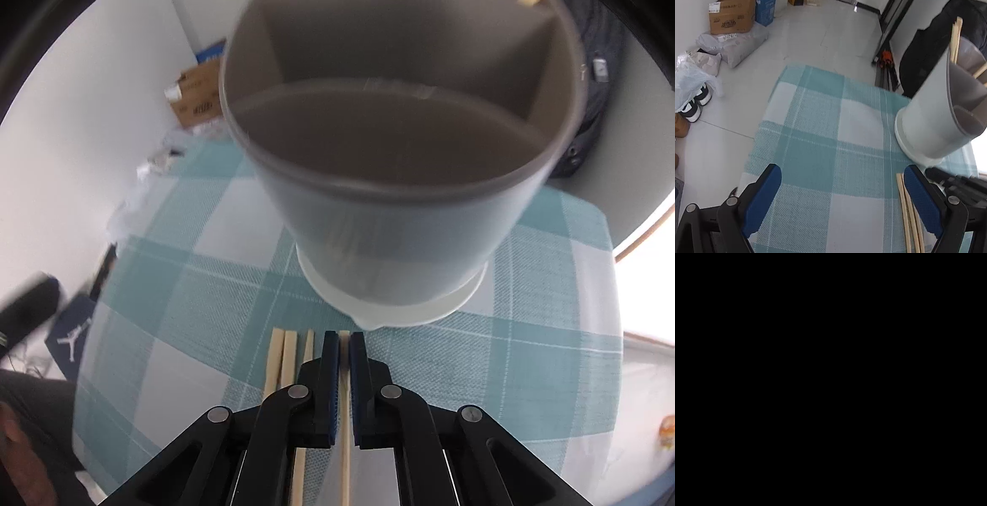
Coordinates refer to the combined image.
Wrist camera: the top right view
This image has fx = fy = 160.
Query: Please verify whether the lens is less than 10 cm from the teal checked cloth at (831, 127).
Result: No.
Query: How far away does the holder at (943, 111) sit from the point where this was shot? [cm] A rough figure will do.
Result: 15 cm.
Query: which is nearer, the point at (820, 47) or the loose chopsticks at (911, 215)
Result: The loose chopsticks at (911, 215).
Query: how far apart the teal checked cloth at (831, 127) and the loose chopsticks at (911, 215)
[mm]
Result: 165 mm.
